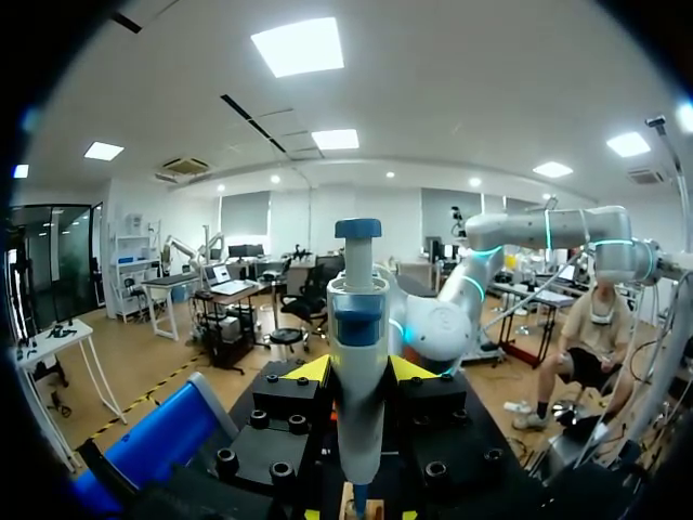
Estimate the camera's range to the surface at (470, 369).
around 189.8 cm
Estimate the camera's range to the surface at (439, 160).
around 343.4 cm
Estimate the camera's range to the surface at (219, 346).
around 205.3 cm
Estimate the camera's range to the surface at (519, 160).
around 274.6 cm
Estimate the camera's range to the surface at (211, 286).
around 186.4 cm
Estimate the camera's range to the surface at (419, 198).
around 523.7 cm
